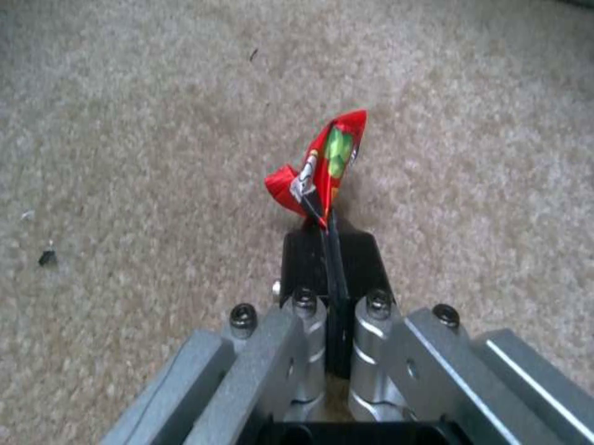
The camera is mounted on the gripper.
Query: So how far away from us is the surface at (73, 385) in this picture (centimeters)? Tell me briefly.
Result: About 10.4 cm.
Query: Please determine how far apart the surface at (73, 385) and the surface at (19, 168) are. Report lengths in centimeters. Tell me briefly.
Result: Looks like 8.2 cm.
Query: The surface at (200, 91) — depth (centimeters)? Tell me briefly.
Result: 16.1 cm from the camera.
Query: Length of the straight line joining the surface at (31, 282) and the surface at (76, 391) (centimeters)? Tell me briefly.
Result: ~3.9 cm
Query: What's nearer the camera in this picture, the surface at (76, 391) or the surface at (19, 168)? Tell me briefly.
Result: The surface at (76, 391) is the nearer one.
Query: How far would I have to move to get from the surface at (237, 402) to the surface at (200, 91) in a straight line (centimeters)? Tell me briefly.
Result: Roughly 13.5 cm in a straight line.
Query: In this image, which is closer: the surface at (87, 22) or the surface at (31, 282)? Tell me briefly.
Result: I'd say the surface at (31, 282).
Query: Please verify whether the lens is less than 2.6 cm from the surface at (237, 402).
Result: Nope
